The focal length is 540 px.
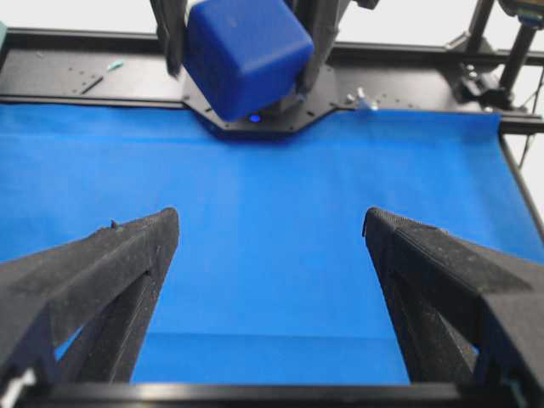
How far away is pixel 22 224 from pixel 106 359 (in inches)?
18.91

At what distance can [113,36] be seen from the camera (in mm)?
799

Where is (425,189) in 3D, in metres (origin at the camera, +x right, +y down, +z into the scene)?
(0.186, -0.012, 0.619)

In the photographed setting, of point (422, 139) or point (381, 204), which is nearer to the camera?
point (381, 204)

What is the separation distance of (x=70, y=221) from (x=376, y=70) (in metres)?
0.482

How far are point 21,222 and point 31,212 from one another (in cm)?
1.6

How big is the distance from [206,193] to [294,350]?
0.678 feet

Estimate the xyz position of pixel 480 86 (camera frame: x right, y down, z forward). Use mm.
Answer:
(309, -162, 764)

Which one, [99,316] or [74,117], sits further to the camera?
[74,117]

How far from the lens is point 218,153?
0.644 metres

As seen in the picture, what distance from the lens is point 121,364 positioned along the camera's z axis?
126 mm

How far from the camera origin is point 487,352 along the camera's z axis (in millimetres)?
90

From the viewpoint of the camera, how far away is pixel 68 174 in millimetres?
610

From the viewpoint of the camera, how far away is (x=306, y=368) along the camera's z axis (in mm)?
468

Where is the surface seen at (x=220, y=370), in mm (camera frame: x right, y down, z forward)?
(-36, 145, 462)

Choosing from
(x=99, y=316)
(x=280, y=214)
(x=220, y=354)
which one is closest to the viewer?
(x=99, y=316)

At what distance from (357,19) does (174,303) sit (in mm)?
604

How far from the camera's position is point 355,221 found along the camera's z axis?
0.583 meters

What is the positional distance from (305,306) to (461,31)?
1.906 ft

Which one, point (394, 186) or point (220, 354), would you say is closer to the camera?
point (220, 354)

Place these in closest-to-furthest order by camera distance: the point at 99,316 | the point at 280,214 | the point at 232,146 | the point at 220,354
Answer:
the point at 99,316 → the point at 220,354 → the point at 280,214 → the point at 232,146

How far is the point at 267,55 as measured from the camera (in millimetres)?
284

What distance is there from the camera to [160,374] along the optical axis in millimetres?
456
